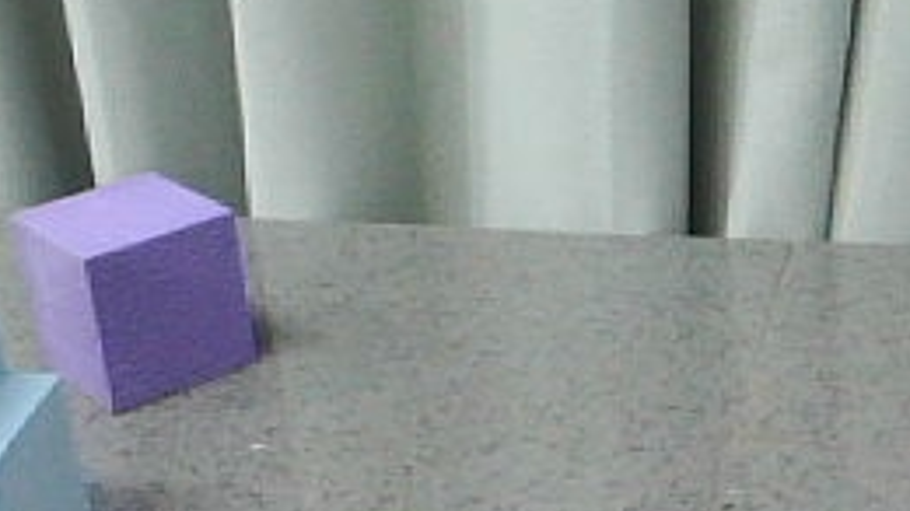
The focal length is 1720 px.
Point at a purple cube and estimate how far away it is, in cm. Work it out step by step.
Location: (131, 264)
Edges: (35, 322), (242, 257)
Apparent size = √((242 - 35)² + (322 - 257)²) = 217 px
Actual size ≈ 8.0 cm
Depth = focal length · actual size / apparent size = 1720 · 8.0 / 217 = 63.4 cm
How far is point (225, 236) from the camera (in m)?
0.609
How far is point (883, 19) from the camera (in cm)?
65.0
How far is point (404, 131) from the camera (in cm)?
76.0
